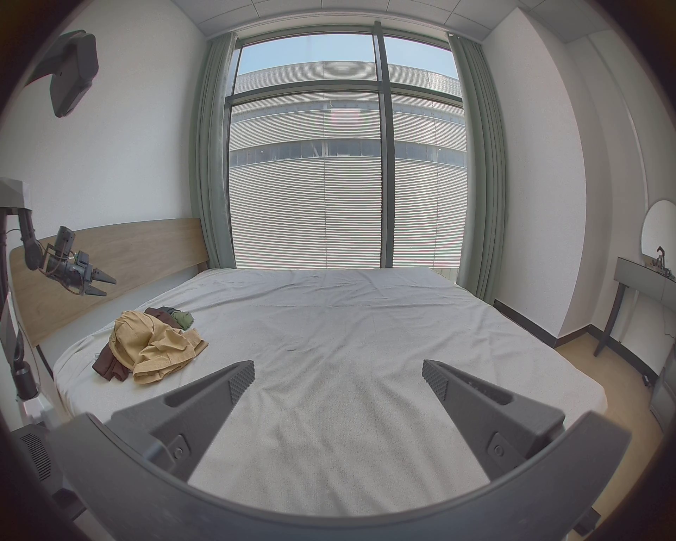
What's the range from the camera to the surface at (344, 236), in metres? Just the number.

1.555

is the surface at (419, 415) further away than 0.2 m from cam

Yes.

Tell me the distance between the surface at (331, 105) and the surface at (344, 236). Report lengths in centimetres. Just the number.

120.3

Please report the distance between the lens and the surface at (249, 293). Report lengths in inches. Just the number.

38.1

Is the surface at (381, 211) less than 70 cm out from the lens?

No.

